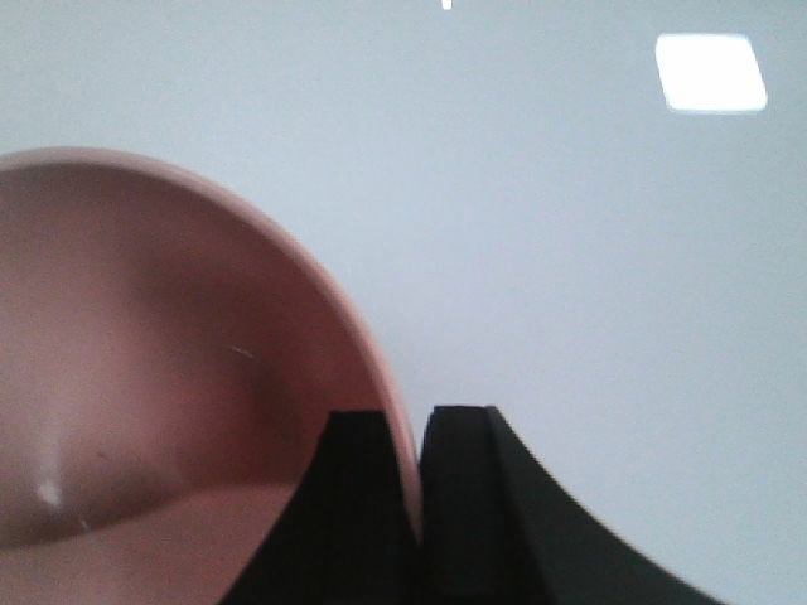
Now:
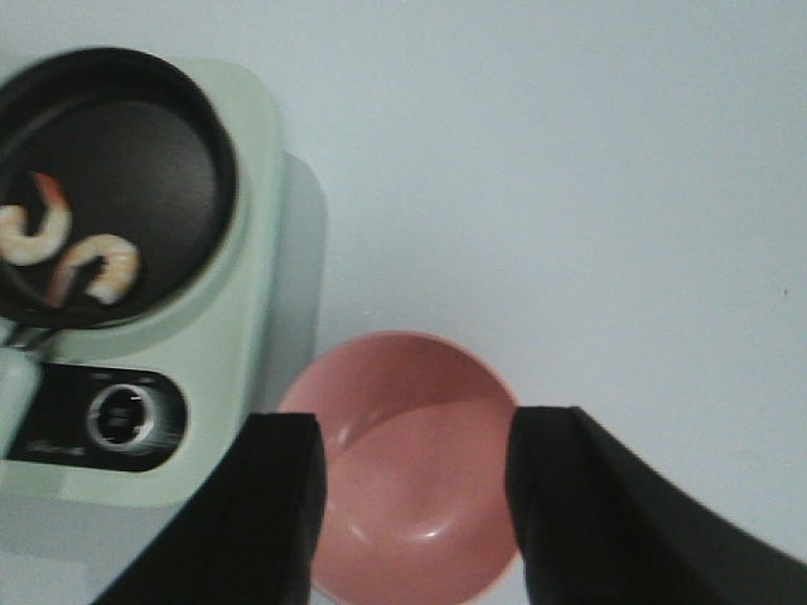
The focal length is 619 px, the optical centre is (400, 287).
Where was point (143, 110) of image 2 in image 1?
hidden
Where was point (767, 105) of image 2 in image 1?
[783, 242]
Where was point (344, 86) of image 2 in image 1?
[363, 229]
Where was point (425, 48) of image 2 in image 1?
[442, 190]
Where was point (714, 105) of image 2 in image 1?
[733, 243]
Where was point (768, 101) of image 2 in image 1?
[784, 238]
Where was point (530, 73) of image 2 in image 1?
[550, 214]
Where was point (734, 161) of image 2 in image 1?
[763, 299]
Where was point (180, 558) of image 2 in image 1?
on the gripper
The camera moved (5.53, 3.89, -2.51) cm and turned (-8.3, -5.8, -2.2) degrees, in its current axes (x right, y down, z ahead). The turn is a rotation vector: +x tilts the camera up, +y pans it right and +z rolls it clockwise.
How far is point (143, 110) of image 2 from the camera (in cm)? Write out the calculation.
In image 1: hidden, so can't triangulate
Depth ≈ 35.0 cm
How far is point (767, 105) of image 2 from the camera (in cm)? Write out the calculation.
In image 1: (783, 242)
Lens distortion: small
Without the rotation = (783, 242) rotated by (8.3, 5.8, 2.2) degrees = (889, 161)
Shift in x = 889 - 767 = 122 px
Pixels from centre = 889 - 400 = 489 px
Depth = (focal length * move right - pixels from centre * move ahead) / shift = (619 * 5.53 - 489 * (-2.51)) / 122 = (3423.07 - (-1227.39)) / 122 = 4650.46 / 122 = 38.1 cm
